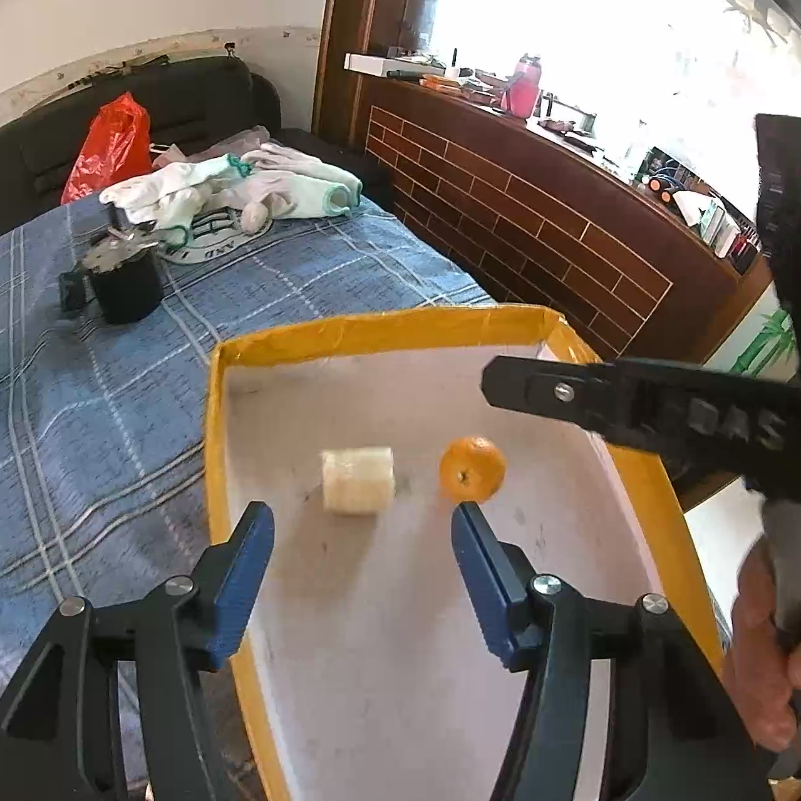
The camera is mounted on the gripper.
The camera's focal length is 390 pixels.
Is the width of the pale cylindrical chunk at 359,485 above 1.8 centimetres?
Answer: yes
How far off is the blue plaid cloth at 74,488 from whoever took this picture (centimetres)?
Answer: 17.4 centimetres
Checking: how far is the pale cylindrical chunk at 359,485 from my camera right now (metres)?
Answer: 0.171 metres
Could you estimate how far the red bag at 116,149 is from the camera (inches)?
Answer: 21.9 inches
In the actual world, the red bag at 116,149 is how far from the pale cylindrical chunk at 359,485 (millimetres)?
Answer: 882 millimetres
